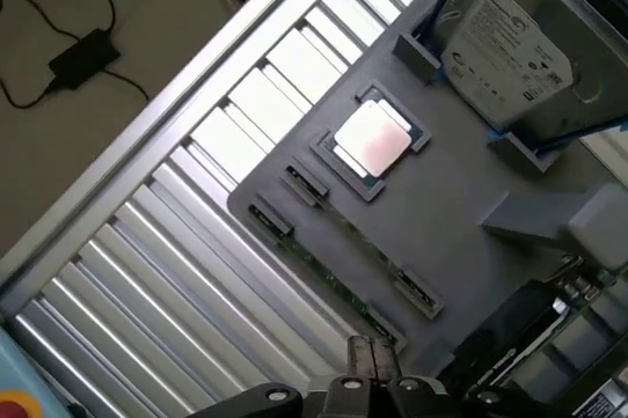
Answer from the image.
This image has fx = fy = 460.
* **estimated depth of the silver hard drive:** 213 mm.
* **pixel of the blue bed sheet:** Blue bed sheet not visible.
* **required jaw opening for the square processor chip:** 43 mm.
* **ram pixel:** x=336, y=278
